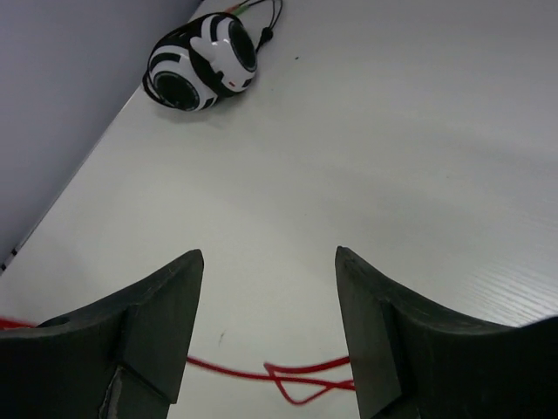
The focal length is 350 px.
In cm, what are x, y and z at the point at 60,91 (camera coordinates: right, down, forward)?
(-38.3, -21.0, 59.3)

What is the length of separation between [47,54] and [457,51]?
61.2 centimetres

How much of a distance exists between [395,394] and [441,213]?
0.256 meters

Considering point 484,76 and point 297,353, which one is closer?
point 297,353

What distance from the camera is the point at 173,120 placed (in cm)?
53.1

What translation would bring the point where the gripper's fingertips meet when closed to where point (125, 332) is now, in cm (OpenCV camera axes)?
(-2.9, 0.7, -7.4)

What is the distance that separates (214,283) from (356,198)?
0.173 m

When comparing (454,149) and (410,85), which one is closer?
(454,149)

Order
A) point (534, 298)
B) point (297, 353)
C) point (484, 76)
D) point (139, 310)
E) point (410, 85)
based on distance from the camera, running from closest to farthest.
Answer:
point (139, 310) → point (534, 298) → point (297, 353) → point (484, 76) → point (410, 85)

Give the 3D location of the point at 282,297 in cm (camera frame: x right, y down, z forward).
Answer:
(0.1, 8.1, 32.9)

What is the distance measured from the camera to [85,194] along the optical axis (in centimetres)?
55.0

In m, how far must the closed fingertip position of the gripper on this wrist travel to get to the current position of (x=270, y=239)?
0.213

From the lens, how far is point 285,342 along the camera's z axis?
1.011 feet

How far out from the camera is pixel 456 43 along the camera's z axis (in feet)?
1.205

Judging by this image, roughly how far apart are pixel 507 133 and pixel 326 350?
0.247m

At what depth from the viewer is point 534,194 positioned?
27.2 centimetres

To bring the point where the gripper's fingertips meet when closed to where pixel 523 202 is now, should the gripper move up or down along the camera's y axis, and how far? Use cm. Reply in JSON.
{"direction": "up", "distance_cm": 2.7}

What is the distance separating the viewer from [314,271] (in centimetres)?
32.6

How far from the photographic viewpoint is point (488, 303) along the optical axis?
0.835 ft

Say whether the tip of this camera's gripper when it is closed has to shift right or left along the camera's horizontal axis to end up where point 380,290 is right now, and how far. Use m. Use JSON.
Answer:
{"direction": "right", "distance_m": 0.032}

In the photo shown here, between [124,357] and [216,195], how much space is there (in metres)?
0.356

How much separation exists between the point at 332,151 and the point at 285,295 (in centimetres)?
16.1

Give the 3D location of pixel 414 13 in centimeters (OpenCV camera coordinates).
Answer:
(16.2, -24.0, 41.3)

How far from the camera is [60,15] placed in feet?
1.820

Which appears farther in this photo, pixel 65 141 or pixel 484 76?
pixel 65 141

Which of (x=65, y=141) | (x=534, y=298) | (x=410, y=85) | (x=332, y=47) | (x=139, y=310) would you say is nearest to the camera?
(x=139, y=310)

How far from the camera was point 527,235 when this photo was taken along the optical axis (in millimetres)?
262
